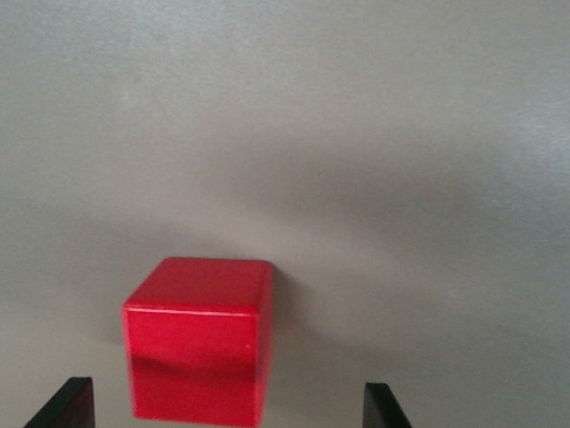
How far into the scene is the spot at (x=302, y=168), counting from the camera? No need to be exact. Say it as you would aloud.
nineteen centimetres
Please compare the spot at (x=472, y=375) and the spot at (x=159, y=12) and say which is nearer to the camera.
the spot at (x=159, y=12)
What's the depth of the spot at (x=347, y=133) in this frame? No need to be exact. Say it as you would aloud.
nineteen centimetres
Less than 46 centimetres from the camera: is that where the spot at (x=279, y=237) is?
yes
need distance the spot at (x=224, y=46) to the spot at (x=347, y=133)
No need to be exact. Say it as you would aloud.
six centimetres
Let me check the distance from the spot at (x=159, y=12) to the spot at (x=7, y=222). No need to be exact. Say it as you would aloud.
twelve centimetres
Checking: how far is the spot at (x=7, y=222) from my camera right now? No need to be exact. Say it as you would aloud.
twenty-one centimetres
